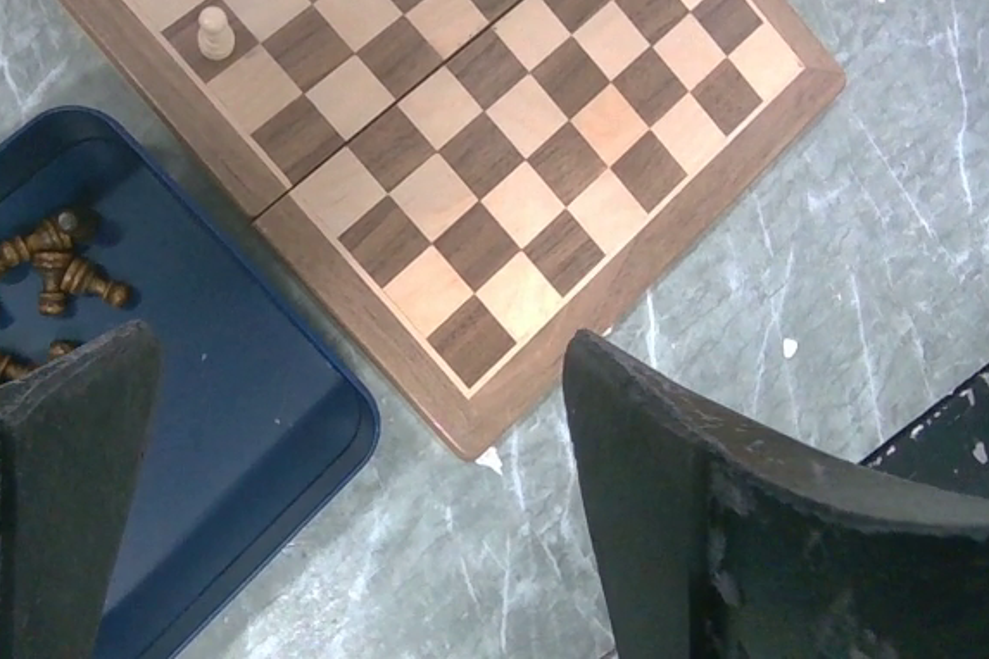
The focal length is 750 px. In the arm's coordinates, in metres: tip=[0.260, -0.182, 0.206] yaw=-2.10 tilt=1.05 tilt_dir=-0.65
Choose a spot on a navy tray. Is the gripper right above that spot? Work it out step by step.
Navy tray: at (266, 421)
Where the gripper would land: (289, 351)
Error right in the image ≈ -0.009 m
Error up in the image ≈ -0.032 m
Image right, in the arm's axes = (cos(yaw), sin(yaw)) = (cos(-2.10), sin(-2.10)) = (-0.505, -0.863)
Image up, in the arm's axes = (-sin(yaw), cos(yaw)) = (0.863, -0.505)
Move = error right × image right + error up × image up = -0.009 × (-0.505, -0.863) + (-0.032) × (0.863, -0.505) = (-0.023, 0.024) m
New position = tip + move = (0.260, -0.182) + (-0.023, 0.024) = (0.237, -0.158) m
Length of the move = √((-0.023)² + 0.024²) = 0.033 m
Lined up (within 0.02 m)? 0.033 ≥ 0.02, so no
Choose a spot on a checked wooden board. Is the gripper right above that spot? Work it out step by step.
Checked wooden board: at (527, 71)
Where the gripper would land: (289, 351)
Error right in the image ≈ 0.108 m
Error up in the image ≈ 0.133 m
Image right, in the arm's axes = (cos(yaw), sin(yaw)) = (cos(-2.10), sin(-2.10)) = (-0.505, -0.863)
Image up, in the arm's axes = (-sin(yaw), cos(yaw)) = (0.863, -0.505)
Move = error right × image right + error up × image up = 0.108 × (-0.505, -0.863) + 0.133 × (0.863, -0.505) = (0.060, -0.160) m
New position = tip + move = (0.260, -0.182) + (0.060, -0.160) = (0.320, -0.342) m
Length of the move = √(0.060² + (-0.160)²) = 0.171 m
Lined up (within 0.02 m)? 0.171 ≥ 0.02, so no
